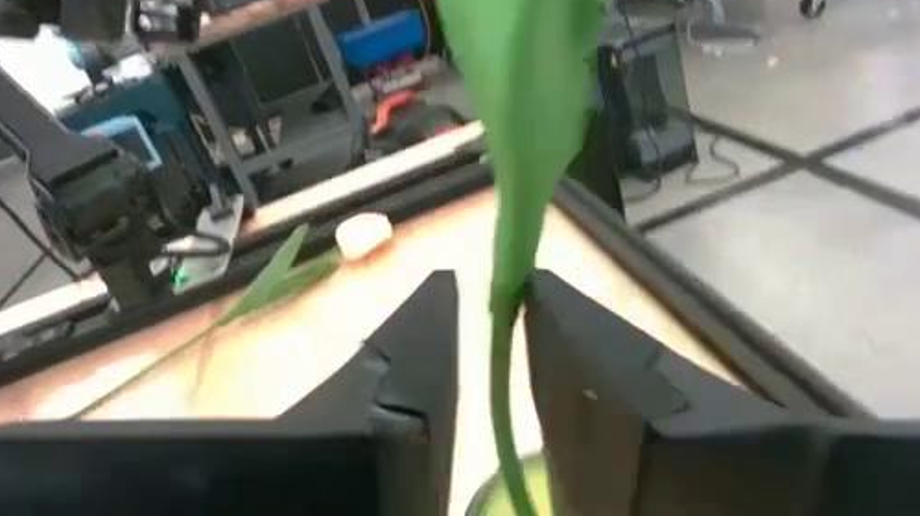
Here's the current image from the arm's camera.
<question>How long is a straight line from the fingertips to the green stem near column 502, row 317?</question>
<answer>approximately 10 millimetres</answer>
